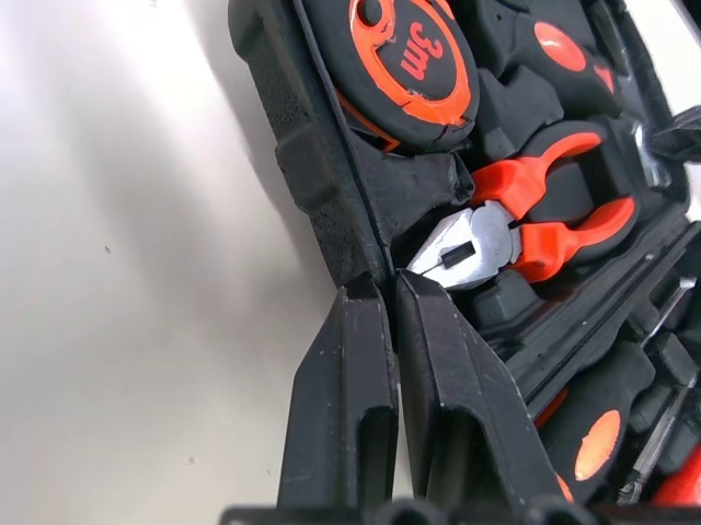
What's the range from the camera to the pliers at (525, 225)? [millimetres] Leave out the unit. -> 135
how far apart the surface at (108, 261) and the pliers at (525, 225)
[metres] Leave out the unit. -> 0.116
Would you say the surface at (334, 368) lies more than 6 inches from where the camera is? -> No
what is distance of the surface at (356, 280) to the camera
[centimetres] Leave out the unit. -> 9.5
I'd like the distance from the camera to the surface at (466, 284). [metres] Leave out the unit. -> 0.120
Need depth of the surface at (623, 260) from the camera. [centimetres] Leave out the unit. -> 16.0
